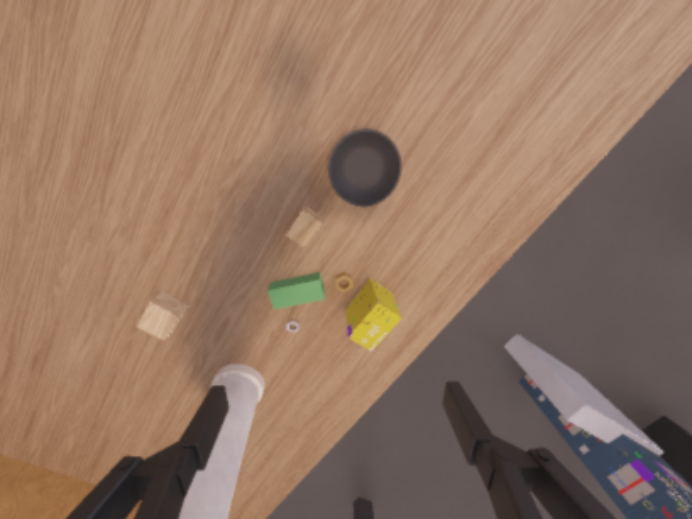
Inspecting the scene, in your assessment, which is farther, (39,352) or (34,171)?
(39,352)

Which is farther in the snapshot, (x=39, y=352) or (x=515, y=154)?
(x=39, y=352)

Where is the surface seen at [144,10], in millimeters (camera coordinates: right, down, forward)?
(-220, -269, 342)

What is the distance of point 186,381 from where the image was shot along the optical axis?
520mm

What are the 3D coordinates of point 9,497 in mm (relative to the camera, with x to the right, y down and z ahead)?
(-636, 453, 522)

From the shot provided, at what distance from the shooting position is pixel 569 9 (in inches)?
14.29

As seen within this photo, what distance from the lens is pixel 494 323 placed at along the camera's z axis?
152.2cm

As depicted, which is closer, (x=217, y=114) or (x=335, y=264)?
(x=217, y=114)

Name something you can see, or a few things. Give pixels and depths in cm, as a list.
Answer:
- bowl (364, 168): 40.6 cm
- box (371, 315): 39.6 cm
- nut (342, 276): 44.8 cm
- block (305, 227): 40.2 cm

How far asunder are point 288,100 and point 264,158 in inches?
2.91

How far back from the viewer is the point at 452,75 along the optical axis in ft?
1.242

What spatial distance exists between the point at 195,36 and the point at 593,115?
49.0cm

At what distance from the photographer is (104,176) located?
0.397 metres

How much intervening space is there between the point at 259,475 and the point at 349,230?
0.576 m

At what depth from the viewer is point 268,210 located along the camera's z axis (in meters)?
0.423

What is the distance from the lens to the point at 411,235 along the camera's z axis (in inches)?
17.54

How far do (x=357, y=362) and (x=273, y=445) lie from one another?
0.269 m

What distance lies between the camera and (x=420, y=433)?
70.08 inches
